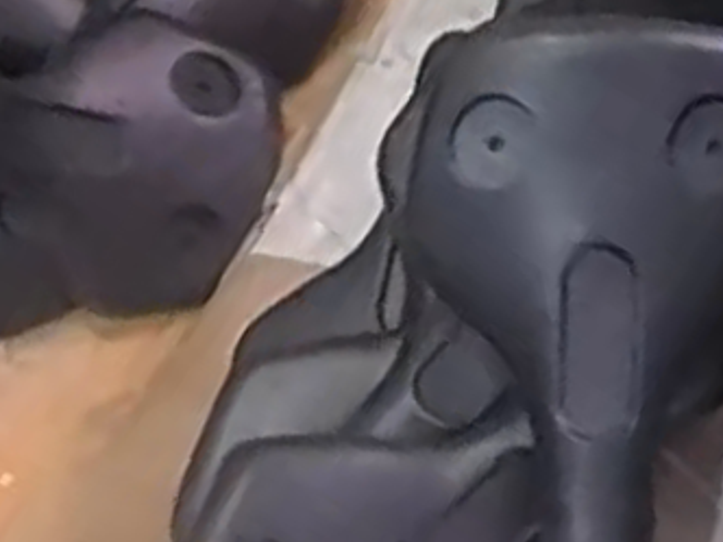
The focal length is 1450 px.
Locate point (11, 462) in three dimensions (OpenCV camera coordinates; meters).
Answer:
(-0.187, 0.103, 0.803)

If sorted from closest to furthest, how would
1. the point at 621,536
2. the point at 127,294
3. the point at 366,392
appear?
the point at 621,536 < the point at 366,392 < the point at 127,294

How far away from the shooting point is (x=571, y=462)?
1.913 ft

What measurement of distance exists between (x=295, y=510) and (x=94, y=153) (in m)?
0.277

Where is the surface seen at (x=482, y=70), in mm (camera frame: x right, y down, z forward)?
(50, -84, 602)

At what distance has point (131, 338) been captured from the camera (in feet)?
2.728

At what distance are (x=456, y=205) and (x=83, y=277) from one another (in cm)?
29.0

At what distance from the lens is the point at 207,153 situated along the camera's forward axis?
0.827 metres

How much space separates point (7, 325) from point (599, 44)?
1.319 ft

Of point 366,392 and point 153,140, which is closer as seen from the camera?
point 366,392

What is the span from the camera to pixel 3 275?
0.817 m

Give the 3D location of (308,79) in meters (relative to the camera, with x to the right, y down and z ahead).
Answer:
(-0.033, -0.119, 0.905)

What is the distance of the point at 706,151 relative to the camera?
0.584 meters

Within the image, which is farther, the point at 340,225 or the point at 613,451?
the point at 340,225

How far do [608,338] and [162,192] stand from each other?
0.317 metres

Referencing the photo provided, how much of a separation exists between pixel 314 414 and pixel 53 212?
0.224 meters

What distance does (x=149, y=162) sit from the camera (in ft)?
2.650

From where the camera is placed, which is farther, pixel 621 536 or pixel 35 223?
pixel 35 223

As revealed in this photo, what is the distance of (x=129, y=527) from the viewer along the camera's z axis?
0.713m

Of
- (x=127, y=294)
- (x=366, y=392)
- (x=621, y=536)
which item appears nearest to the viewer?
(x=621, y=536)

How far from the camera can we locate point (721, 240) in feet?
1.903

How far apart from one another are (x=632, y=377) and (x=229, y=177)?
32.3 cm

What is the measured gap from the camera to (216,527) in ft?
1.973
